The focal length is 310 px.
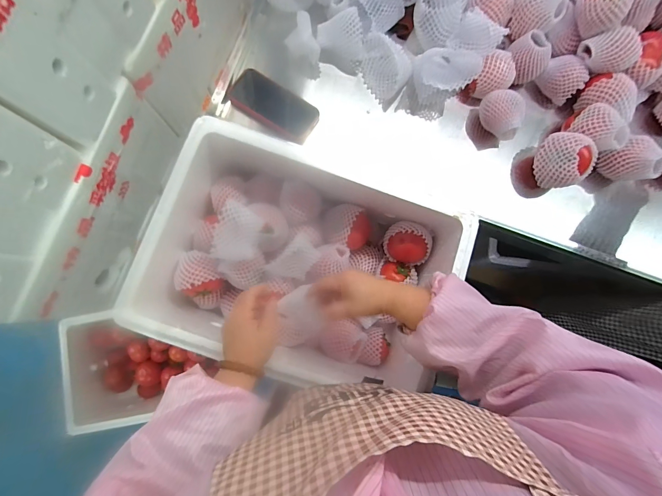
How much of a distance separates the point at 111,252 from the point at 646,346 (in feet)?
3.919

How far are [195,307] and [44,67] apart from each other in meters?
0.454

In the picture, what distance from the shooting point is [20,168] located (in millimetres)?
494

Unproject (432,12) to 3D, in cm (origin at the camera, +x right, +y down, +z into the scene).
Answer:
(18.7, -43.4, 57.7)

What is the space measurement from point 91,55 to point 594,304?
130.2 cm

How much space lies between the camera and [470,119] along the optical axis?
2.097 ft

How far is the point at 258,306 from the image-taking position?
44.6 centimetres

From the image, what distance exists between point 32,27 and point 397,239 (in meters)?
0.644

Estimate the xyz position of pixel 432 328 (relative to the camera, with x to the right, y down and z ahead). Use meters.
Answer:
(0.121, 0.096, 0.373)

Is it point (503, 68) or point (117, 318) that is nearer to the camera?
point (117, 318)

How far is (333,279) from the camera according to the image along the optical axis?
1.504ft

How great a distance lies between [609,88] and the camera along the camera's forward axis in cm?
56.2

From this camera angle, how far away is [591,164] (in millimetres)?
544

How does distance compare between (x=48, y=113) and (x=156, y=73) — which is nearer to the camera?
(x=48, y=113)

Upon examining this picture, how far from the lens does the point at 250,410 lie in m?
0.394

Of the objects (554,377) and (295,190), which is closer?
(554,377)

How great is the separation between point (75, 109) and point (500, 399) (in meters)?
0.772

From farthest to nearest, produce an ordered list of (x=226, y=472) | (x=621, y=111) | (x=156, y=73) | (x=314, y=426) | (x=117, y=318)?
(x=156, y=73) > (x=621, y=111) > (x=117, y=318) > (x=314, y=426) > (x=226, y=472)

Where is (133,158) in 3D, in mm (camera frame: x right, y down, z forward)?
(-455, -205, 718)

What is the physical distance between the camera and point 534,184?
0.600 m

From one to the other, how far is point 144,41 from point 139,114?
0.143m

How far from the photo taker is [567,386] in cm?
29.0

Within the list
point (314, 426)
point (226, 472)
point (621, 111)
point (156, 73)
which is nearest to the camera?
point (226, 472)
